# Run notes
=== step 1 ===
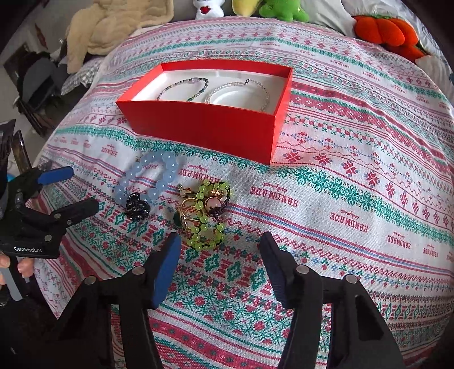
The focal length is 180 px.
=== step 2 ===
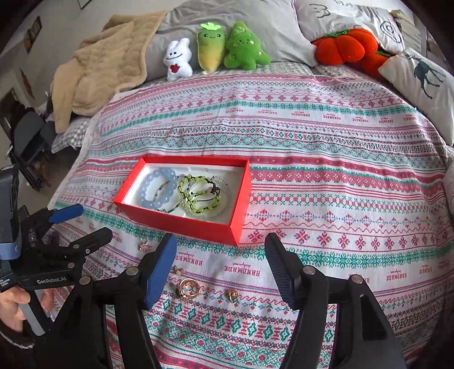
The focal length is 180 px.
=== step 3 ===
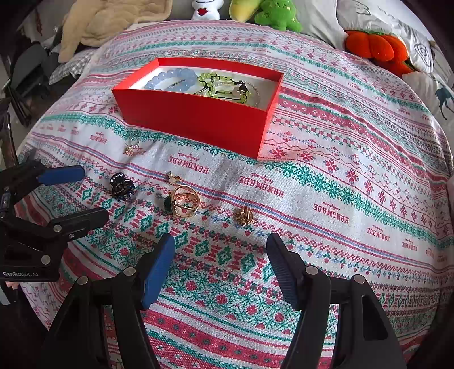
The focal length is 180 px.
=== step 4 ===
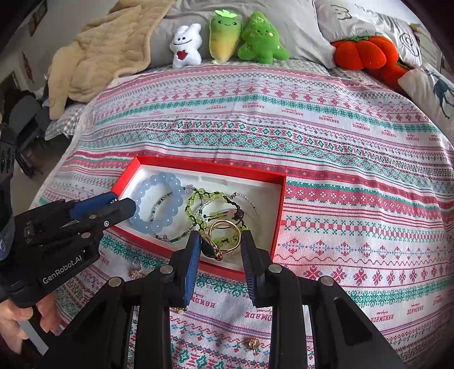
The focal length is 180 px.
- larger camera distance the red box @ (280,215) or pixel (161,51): pixel (161,51)
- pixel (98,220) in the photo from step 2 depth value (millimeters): 262
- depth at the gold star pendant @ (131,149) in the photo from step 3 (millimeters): 178
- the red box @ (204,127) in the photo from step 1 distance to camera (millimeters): 144
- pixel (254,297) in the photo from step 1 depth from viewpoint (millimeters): 101
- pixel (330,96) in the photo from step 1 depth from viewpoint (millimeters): 175
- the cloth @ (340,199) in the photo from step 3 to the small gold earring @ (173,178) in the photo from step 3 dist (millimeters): 161
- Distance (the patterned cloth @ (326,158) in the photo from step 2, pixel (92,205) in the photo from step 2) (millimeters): 437
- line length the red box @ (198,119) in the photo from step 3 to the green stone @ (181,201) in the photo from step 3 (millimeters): 76
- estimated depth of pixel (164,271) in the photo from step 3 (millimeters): 89
